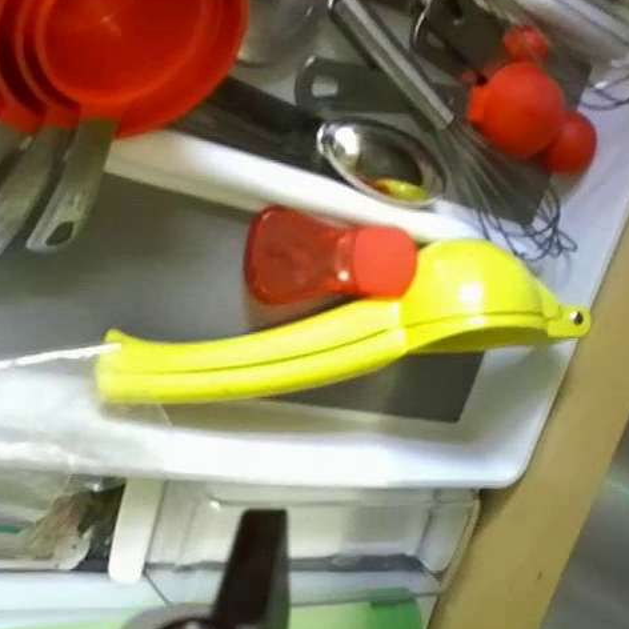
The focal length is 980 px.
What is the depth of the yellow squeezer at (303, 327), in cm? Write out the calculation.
Physical size ~ 20.6 cm
Edge pixels: (96, 367), (540, 283)
Size in the image = sqrt((540 - 96)**2 + (367 - 283)**2) = 452 px
Depth = focal length * physical size / size in the image = 980 * 20.6 / 452 = 44.7 cm
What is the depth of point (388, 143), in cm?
44.4
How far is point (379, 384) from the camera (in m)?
0.501
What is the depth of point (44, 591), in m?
0.422
